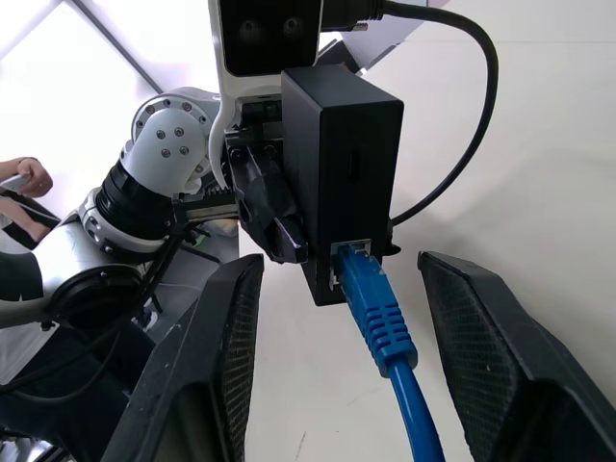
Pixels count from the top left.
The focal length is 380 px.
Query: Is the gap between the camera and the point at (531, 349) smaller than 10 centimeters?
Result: yep
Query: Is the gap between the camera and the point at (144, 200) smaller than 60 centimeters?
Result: yep
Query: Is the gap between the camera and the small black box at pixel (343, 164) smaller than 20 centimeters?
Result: yep
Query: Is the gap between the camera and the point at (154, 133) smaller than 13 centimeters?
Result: nope
